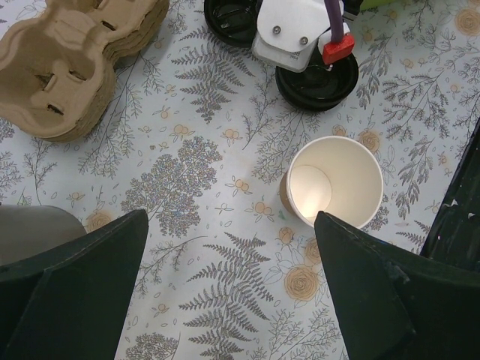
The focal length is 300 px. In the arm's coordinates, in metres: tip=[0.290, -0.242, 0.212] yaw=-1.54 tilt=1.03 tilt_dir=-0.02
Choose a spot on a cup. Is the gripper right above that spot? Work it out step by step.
Cup: pixel (334, 176)
Where the gripper would land: (221, 222)
Offset right in the image: about 0.127 m
Offset up in the image: about 0.052 m
Image right, in the arm's axes = (cos(yaw), sin(yaw)) = (cos(-1.54), sin(-1.54)) = (0.031, -1.000)
Image up, in the arm's axes = (-sin(yaw), cos(yaw)) = (1.000, 0.031)
Move = offset right * image right + offset up * image up = 0.127 * (0.031, -1.000) + 0.052 * (1.000, 0.031) = (0.056, -0.125) m
Target = tip + move = (0.290, -0.242) + (0.056, -0.125) = (0.346, -0.367) m
Distance to move = sqrt(0.056^2 + (-0.125)^2) = 0.137 m
Lined up (within 0.02 m)? 0.137 >= 0.02, so no
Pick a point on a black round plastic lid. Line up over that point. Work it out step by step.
Black round plastic lid: pixel (317, 89)
Where the gripper would land: (221, 222)
Offset right in the image: about 0.108 m
Offset up in the image: about 0.152 m
Image right, in the arm's axes = (cos(yaw), sin(yaw)) = (cos(-1.54), sin(-1.54)) = (0.031, -1.000)
Image up, in the arm's axes = (-sin(yaw), cos(yaw)) = (1.000, 0.031)
Move = offset right * image right + offset up * image up = 0.108 * (0.031, -1.000) + 0.152 * (1.000, 0.031) = (0.155, -0.103) m
Target = tip + move = (0.290, -0.242) + (0.155, -0.103) = (0.445, -0.345) m
Distance to move = sqrt(0.155^2 + (-0.103)^2) = 0.186 m
Lined up already (within 0.02 m)? 0.186 >= 0.02, so no
